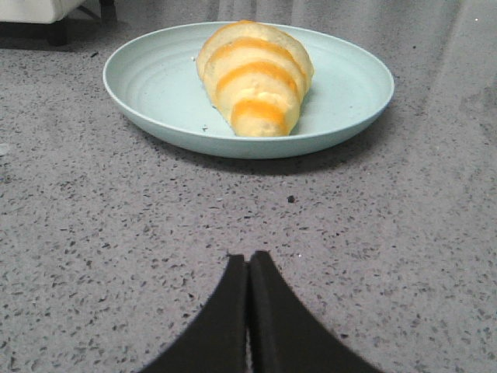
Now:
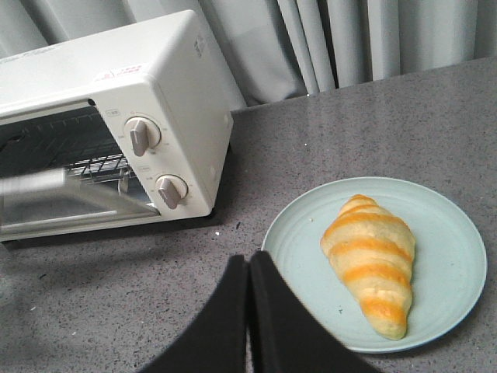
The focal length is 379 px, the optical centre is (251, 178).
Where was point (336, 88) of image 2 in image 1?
out of view
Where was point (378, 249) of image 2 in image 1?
[269, 49]
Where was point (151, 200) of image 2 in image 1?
out of view
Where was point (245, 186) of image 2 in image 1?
[119, 30]
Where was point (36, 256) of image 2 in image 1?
out of view
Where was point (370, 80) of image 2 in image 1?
out of view
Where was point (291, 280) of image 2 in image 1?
[147, 100]
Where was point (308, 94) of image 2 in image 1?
out of view
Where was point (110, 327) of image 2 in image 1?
out of view
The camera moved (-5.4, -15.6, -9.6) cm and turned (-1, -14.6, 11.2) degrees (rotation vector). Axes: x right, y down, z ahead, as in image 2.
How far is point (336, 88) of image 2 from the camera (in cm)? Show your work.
Same point in image 1: out of view, so can't triangulate
Depth by eye ≈ 68.6 cm
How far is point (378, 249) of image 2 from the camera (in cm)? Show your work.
Same point in image 1: (269, 49)
Lens distortion: small
With the camera's turn undone = (269, 49) rotated by (1, 14.6, -11.2) degrees = (341, 26)
Shift in y = 26 - 249 = -223 px
Pixels from centre = 26 - 178 = -152 px
Depth = (focal length × move down - pixels from centre × move ahead) / shift = (379 × (-15.6) - (-152) × (-9.6)) / (-223) = (-5912.4 - 1459.2) / (-223) = -7371.6 / (-223) = 33.1 cm
